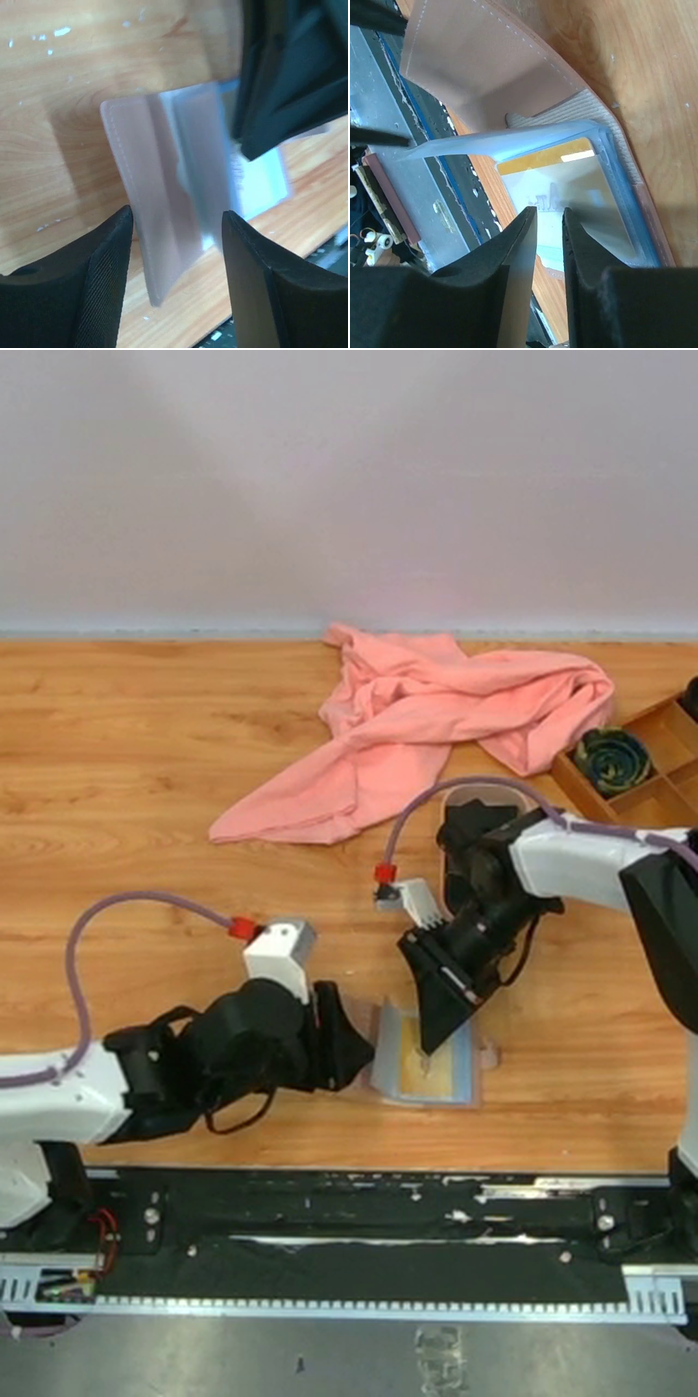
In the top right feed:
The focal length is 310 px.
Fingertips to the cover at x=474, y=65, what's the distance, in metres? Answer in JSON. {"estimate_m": 0.073}
